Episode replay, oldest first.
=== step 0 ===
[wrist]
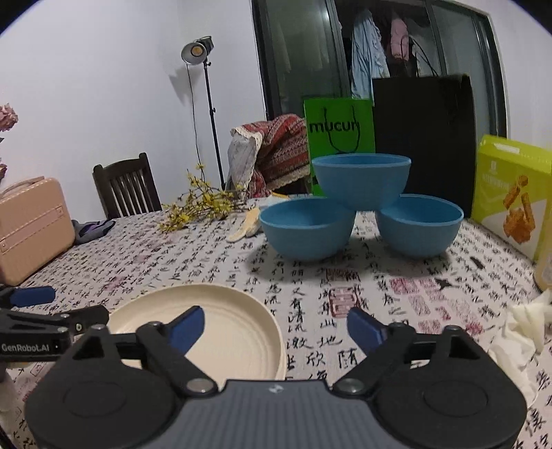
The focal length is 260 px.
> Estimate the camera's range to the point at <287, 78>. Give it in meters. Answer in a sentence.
The distance between the lens and the point at <287, 78> is 1.792 m.
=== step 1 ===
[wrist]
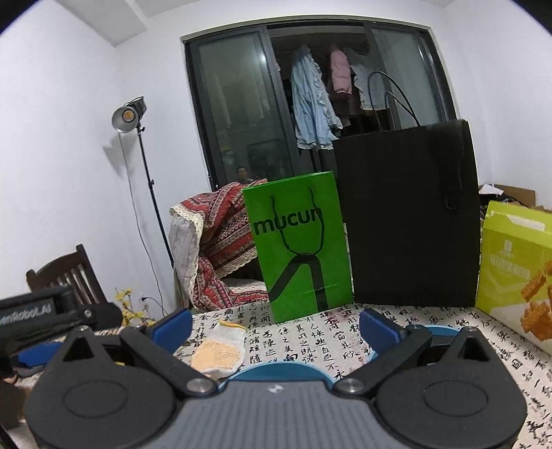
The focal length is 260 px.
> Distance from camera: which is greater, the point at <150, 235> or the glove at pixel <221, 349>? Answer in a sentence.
When the point at <150, 235> and the glove at pixel <221, 349> are compared by camera distance, the farther is the point at <150, 235>.
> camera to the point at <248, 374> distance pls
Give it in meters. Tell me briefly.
The point at <248, 374> sits 0.294 m from the camera.
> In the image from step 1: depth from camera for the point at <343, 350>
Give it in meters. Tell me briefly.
The scene depth at the point at <343, 350> is 0.394 m.
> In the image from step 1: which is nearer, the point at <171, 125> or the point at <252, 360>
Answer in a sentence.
In the comparison between the point at <171, 125> and the point at <252, 360>, the closer to the camera is the point at <252, 360>.
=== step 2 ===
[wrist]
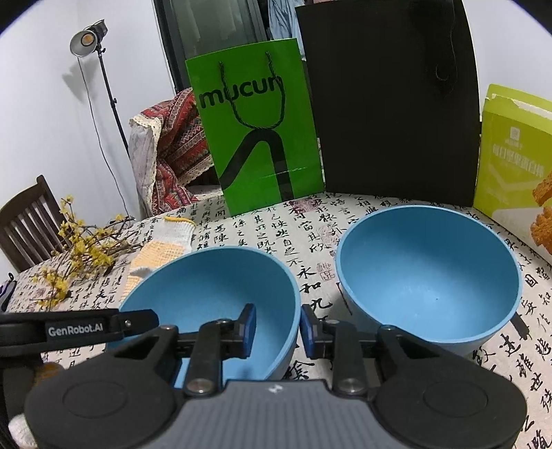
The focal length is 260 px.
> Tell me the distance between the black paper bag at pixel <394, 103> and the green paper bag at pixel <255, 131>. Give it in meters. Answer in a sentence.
The distance separating the black paper bag at pixel <394, 103> and the green paper bag at pixel <255, 131> is roughly 0.214 m.
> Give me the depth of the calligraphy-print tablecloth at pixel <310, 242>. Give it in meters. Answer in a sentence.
The camera is separated from the calligraphy-print tablecloth at pixel <310, 242> by 0.333 m.
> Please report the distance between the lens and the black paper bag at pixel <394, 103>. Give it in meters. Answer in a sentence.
The depth of the black paper bag at pixel <394, 103> is 0.295 m.
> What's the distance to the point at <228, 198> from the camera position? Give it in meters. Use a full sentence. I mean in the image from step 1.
The distance from the camera to the point at <228, 198> comes out to 1.025 m.
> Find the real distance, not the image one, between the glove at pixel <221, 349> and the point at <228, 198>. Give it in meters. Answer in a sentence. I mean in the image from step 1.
The distance separating the glove at pixel <221, 349> and the point at <228, 198> is roughly 0.709 m.
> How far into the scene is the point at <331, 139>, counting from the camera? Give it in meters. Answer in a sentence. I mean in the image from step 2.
The z-distance from the camera to the point at <331, 139> is 0.380 m.
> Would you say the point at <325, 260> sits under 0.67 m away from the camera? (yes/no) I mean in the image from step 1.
yes
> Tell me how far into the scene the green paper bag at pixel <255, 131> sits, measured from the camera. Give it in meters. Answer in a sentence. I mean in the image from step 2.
The distance between the lens and the green paper bag at pixel <255, 131> is 0.368 m.
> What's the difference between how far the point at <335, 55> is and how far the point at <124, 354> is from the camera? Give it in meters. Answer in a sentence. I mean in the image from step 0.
How much farther the point at <335, 55> is than the point at <124, 354> from the camera: 1.552 m.
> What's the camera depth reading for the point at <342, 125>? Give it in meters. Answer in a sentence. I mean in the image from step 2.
The picture puts the point at <342, 125> at a depth of 0.356 m.
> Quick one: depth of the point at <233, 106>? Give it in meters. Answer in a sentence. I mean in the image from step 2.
The picture puts the point at <233, 106> at a depth of 0.337 m.
